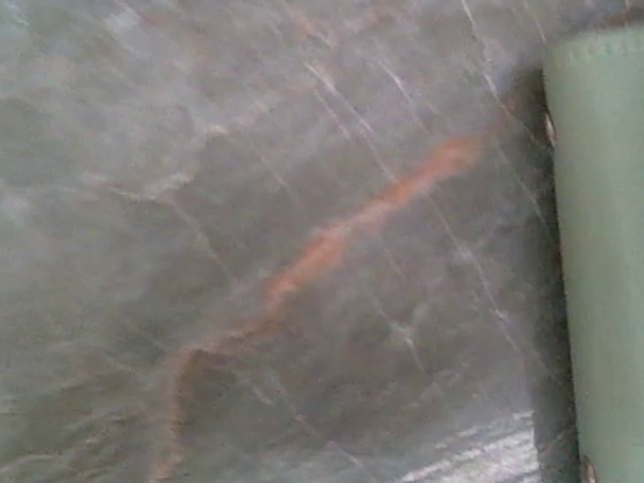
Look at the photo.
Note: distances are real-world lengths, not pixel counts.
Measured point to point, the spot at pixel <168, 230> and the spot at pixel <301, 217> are 2.6 cm apart.
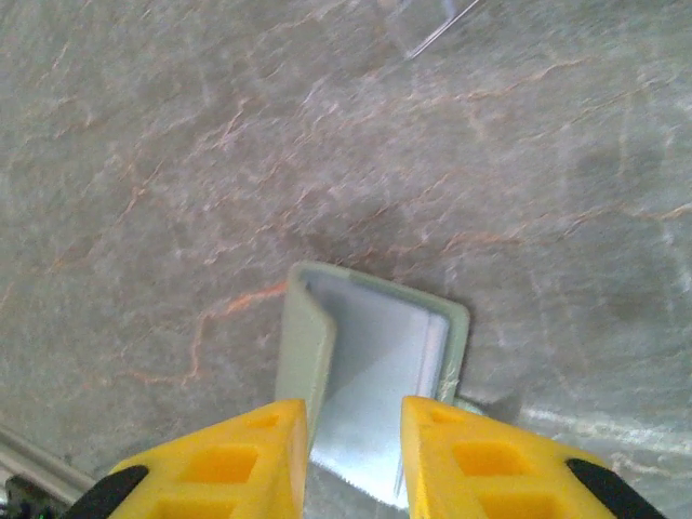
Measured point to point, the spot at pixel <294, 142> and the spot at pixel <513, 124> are 10.0 cm apart.
